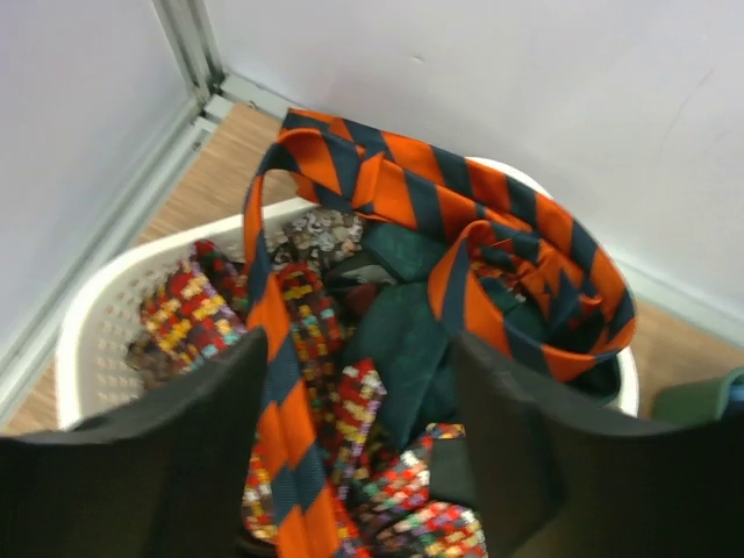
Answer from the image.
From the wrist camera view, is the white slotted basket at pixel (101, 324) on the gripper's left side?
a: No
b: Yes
b: Yes
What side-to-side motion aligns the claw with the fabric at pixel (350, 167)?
0.009 m left
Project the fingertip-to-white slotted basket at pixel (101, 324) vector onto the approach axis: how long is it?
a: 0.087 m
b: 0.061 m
a: 0.087 m
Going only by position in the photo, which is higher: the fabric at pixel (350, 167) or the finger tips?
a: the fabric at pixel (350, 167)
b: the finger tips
a: the fabric at pixel (350, 167)
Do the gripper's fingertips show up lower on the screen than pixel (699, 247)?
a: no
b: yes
b: yes
